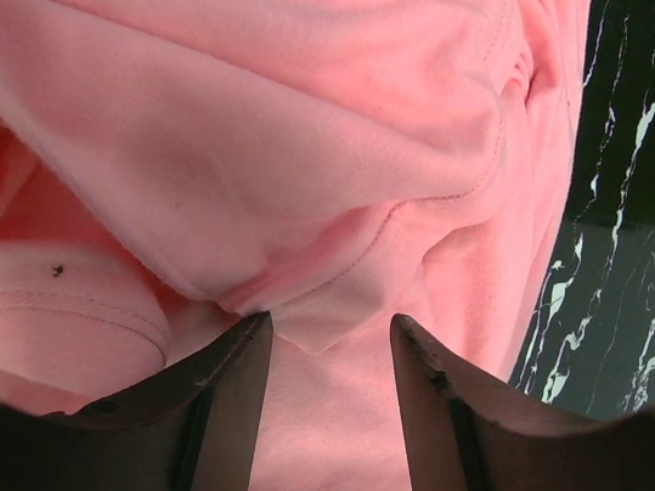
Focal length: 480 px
### Which of these two is further from the camera: point (78, 34), point (425, 23)? Answer in a sentence.
Comparing point (78, 34) with point (425, 23), the object at greater depth is point (425, 23).

### Along the viewing direction, how far away is point (429, 152)? Answer in a sentence.
From the look of it, point (429, 152) is 128 mm from the camera.

### Report the point-to-point distance between point (78, 34) and point (496, 257). Answer in a sentence.
The actual distance between point (78, 34) and point (496, 257) is close to 143 mm.

### Of point (496, 257) and point (548, 202), which is a longer way from the camera? Answer in a sentence.
Out of point (496, 257) and point (548, 202), the one further from the camera is point (548, 202).

### How far is point (233, 232) located from point (425, 23)? Tell me briefly.
The Euclidean distance from point (233, 232) to point (425, 23) measures 75 mm.

### Distance of point (440, 119) from the lens? Tell me briefly.
Looking through the camera, point (440, 119) is about 134 mm away.

### what is distance of point (233, 232) to the camera
Tell me briefly.
The camera sees point (233, 232) at a depth of 117 mm.

